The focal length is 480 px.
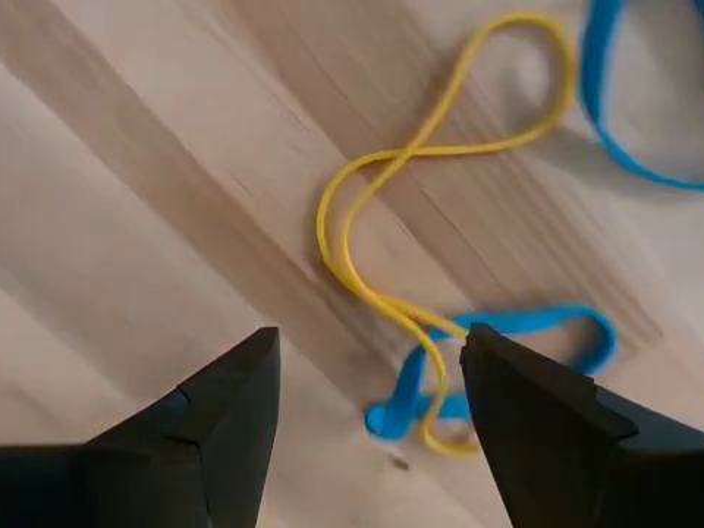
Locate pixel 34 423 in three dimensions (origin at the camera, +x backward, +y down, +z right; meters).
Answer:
(-0.135, 0.047, -0.093)

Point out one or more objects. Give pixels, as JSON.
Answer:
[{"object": "yellow rubber band", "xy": [402, 156]}]

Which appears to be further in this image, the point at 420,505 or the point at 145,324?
the point at 420,505

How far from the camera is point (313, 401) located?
0.144 m

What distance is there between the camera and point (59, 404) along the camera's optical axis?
0.134 meters

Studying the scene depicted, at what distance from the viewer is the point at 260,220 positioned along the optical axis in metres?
0.126

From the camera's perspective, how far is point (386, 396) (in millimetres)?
146

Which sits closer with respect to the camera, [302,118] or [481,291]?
[302,118]

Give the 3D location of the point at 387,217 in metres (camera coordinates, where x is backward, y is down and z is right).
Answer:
(-0.129, -0.012, 0.010)

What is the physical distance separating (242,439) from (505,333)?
89mm

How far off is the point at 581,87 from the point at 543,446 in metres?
0.092

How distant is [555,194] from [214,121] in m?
0.092

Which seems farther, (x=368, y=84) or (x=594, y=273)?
(x=594, y=273)

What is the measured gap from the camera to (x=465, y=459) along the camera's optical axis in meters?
0.158

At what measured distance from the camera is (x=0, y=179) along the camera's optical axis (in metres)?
0.115

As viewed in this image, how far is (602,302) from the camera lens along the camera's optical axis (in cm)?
14.4

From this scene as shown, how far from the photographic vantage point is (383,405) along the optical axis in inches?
5.67

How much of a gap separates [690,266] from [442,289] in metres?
0.075
